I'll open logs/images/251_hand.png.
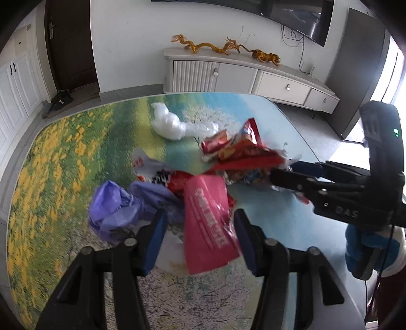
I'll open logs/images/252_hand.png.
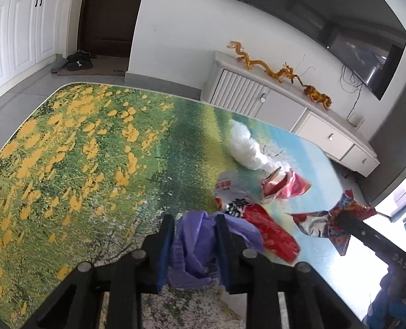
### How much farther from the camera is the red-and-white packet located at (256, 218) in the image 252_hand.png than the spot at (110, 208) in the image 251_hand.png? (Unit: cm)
6.7 centimetres.

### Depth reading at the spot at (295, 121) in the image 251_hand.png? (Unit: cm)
121.0 centimetres.

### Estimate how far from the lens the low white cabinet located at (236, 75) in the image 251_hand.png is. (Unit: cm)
90.0 centimetres.

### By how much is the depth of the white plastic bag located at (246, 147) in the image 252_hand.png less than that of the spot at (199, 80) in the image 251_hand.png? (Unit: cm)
68.0 centimetres.

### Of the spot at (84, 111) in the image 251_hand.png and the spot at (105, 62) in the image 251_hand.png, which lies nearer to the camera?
The spot at (84, 111) in the image 251_hand.png.

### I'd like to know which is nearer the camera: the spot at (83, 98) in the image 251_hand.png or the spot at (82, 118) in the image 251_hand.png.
The spot at (82, 118) in the image 251_hand.png.

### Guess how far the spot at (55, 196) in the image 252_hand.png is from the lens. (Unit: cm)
12.8 centimetres.

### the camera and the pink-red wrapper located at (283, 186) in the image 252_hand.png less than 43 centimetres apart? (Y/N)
Y.

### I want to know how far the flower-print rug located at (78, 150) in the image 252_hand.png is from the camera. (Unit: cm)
17.1 centimetres.

